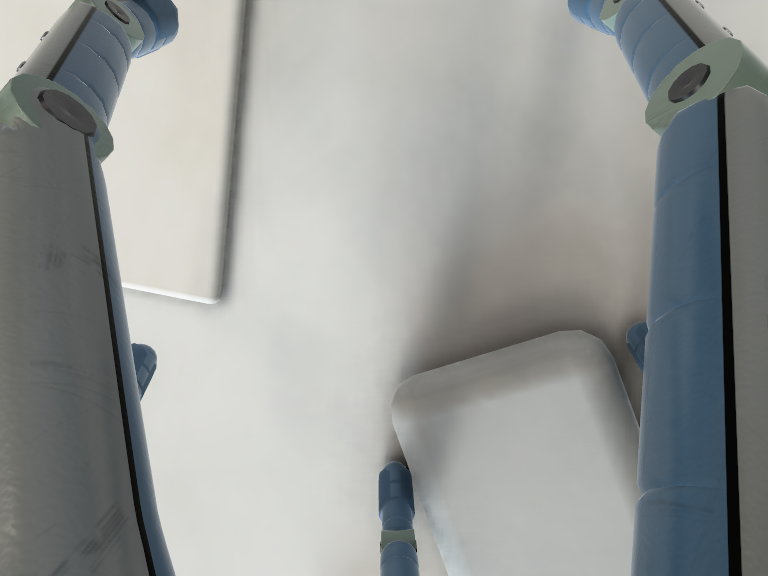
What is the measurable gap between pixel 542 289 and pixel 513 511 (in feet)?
0.28

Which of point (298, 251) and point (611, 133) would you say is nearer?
point (611, 133)

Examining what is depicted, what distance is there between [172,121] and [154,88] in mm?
18

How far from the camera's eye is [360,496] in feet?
0.76

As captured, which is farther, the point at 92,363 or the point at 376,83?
the point at 376,83

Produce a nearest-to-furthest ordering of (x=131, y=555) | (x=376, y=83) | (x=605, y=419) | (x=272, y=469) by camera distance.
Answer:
(x=131, y=555) → (x=605, y=419) → (x=376, y=83) → (x=272, y=469)

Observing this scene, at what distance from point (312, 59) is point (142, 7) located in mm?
113

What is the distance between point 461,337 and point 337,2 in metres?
0.15

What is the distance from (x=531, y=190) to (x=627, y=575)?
0.14 metres

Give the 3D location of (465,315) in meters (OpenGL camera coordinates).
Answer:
(0.035, -0.012, -0.211)

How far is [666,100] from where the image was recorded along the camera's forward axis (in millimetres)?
69

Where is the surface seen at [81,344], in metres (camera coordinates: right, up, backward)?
(-0.029, -0.005, -0.047)

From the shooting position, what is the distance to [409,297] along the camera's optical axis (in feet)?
0.71

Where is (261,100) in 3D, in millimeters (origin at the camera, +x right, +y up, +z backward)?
(-56, 86, -227)

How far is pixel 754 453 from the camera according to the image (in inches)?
1.50

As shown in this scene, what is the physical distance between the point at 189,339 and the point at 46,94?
0.20 m

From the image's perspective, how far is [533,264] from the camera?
0.20 metres

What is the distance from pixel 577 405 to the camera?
0.568ft

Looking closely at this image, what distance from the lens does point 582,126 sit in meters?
0.19

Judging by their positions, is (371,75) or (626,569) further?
(371,75)

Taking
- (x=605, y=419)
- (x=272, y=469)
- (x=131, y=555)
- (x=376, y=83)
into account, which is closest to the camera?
(x=131, y=555)

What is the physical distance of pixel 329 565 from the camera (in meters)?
0.24

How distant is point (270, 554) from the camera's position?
0.820ft
